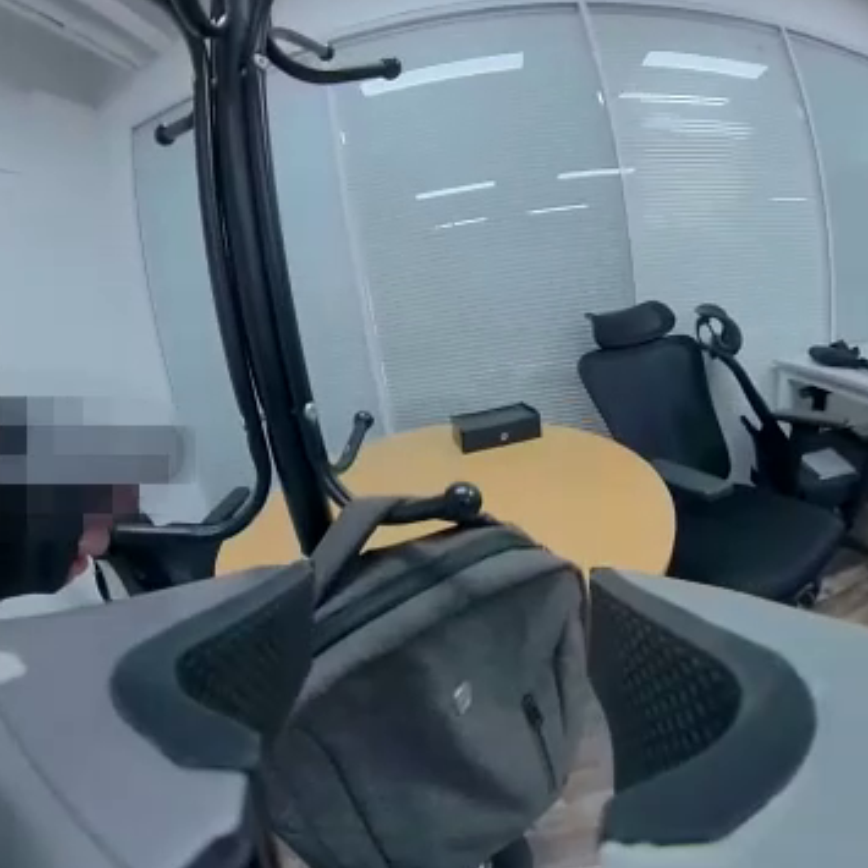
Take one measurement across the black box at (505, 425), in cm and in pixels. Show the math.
Real span ≈ 25.7 cm
Edge pixels: (453, 436), (542, 419)
Span in the image = √((542 - 453)² + (436 - 419)²) = 91 px
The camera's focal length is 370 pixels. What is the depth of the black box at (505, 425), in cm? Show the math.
Distance from the camera = focal length · real span / span in the image = 370 · 25.7 / 91 = 104.5 cm
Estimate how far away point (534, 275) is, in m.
1.296
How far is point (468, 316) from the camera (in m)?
1.349
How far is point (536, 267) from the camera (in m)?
1.289
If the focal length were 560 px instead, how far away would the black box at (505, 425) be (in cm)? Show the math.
Distance from the camera = focal length · real span / span in the image = 560 · 25.7 / 91 = 158.2 cm
